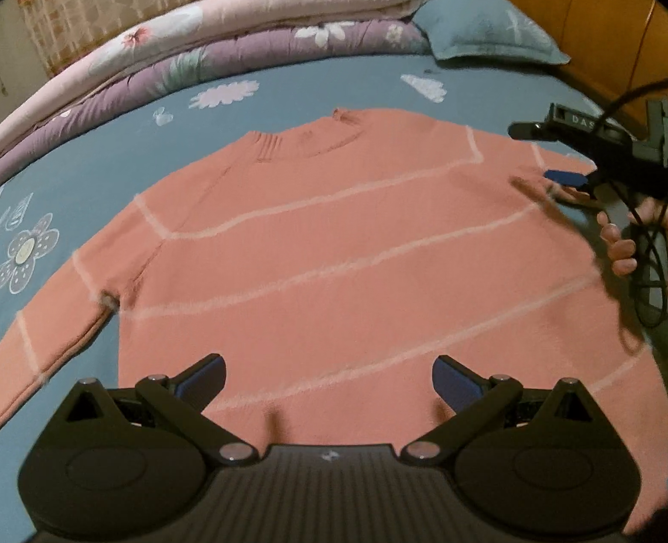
Point column 217, row 60 has a depth from the camera of 58 centimetres.
Point column 71, row 226 has a depth from the camera of 34 centimetres.
Point column 440, row 25 has a depth from the camera of 56 centimetres.
Point column 231, row 270 has a depth from the camera of 26 centimetres.
Point column 584, row 320 has a depth from the camera of 21 centimetres.
Point column 90, row 268 has a depth from the camera of 27 centimetres.
